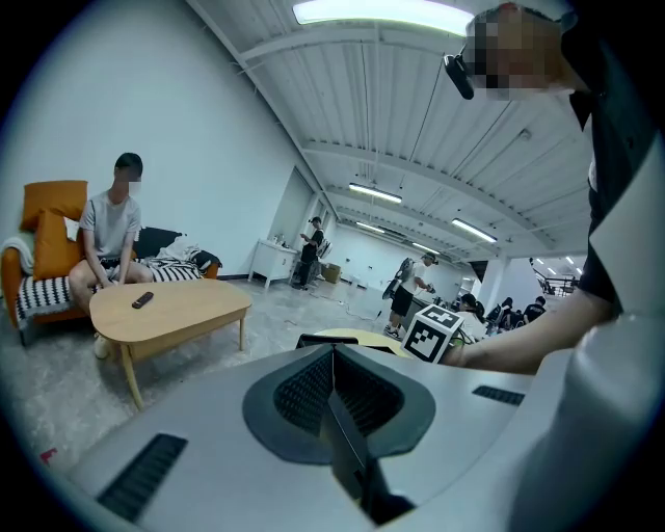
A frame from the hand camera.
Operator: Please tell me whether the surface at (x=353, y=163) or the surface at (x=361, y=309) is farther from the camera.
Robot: the surface at (x=361, y=309)
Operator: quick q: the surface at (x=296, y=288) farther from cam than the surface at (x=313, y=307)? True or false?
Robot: true
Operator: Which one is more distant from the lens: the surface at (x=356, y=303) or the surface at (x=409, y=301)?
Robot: the surface at (x=356, y=303)
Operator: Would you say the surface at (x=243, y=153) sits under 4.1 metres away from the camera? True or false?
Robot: true
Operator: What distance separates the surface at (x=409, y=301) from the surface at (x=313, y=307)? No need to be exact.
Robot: 1.7 metres
